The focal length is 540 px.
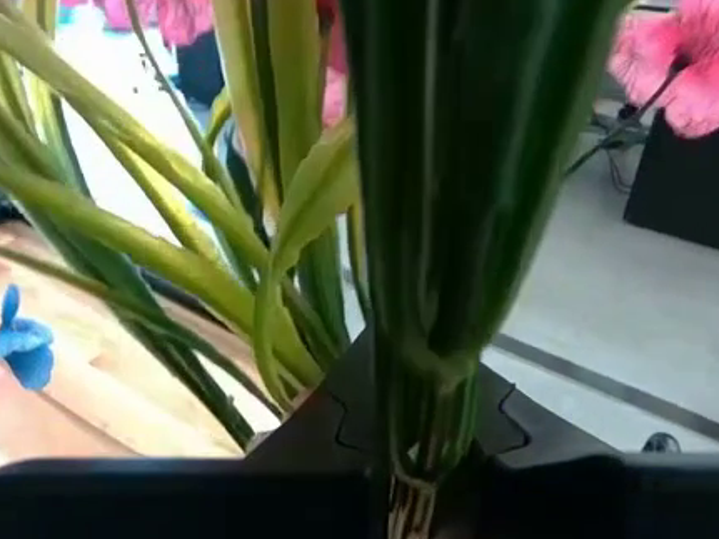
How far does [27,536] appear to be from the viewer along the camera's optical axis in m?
0.04

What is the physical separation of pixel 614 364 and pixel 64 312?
1.62 m

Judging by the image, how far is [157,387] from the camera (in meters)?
0.43

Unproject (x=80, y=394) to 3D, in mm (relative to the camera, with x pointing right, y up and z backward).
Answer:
(-218, -98, -424)

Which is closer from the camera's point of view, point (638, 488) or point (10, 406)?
point (638, 488)

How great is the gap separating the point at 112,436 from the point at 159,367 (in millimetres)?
70

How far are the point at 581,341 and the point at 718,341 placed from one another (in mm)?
468

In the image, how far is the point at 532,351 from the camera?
1.73 meters

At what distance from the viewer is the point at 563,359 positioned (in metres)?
1.71

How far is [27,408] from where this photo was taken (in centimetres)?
41.1

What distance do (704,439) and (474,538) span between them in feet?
5.68

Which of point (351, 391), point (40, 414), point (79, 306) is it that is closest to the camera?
point (351, 391)

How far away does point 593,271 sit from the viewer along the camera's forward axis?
2119mm

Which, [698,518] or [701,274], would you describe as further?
[701,274]

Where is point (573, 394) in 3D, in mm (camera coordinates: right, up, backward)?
(621, -363, -1585)

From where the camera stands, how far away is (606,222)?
243.3 cm

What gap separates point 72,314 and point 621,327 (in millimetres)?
1774

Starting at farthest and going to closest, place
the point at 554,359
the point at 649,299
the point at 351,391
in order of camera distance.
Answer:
the point at 649,299, the point at 554,359, the point at 351,391

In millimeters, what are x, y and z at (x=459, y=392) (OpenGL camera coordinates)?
(13, -16, -71)

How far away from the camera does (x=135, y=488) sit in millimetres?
35

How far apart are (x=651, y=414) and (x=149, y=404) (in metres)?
1.52

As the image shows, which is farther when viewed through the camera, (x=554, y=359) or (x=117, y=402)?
(x=554, y=359)

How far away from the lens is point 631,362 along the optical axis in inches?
67.12
